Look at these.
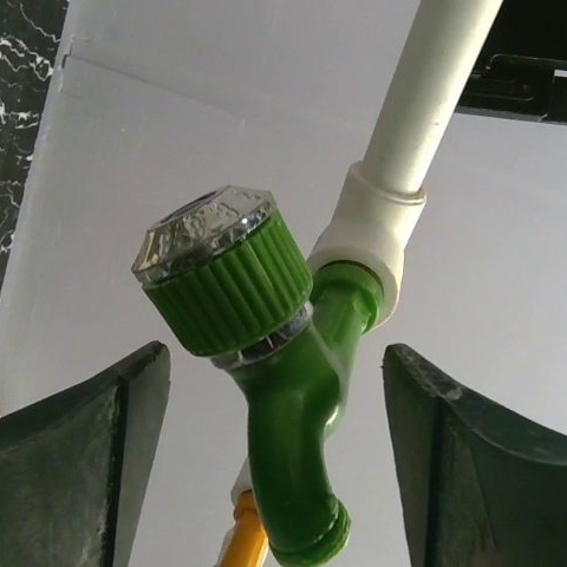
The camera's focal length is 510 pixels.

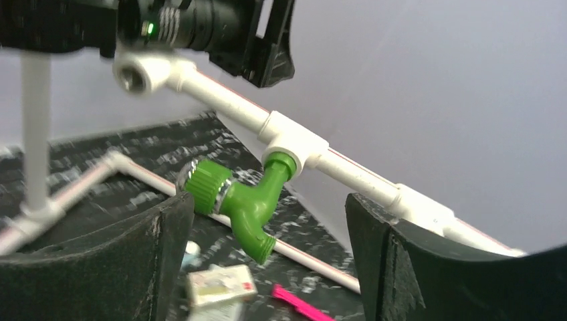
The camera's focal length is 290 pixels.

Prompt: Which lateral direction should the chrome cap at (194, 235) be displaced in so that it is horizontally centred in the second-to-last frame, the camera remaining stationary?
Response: Right.

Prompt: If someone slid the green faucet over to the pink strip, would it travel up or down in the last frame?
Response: Down.

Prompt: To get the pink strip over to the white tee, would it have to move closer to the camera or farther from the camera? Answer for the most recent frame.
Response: Closer.

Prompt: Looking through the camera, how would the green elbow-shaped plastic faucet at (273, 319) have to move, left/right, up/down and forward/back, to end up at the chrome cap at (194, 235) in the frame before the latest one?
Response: 16 millimeters to the left, 18 millimeters up, 7 millimeters back.

